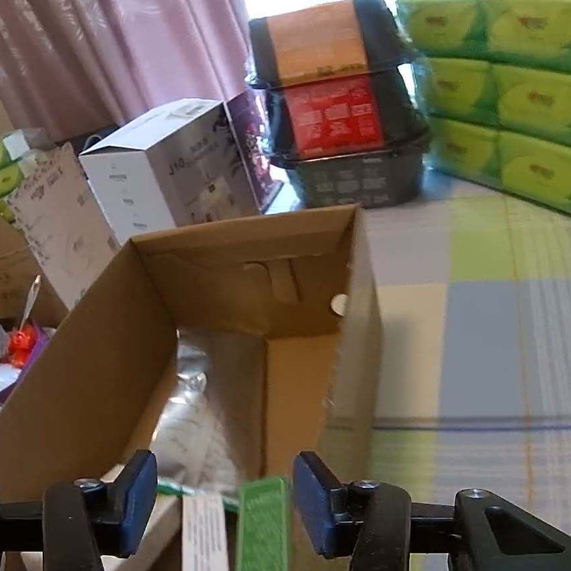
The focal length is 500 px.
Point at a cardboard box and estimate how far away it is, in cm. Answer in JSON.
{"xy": [172, 169], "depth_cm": 49.6}
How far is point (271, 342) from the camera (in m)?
0.463
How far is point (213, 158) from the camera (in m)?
0.535
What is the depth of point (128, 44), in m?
1.347
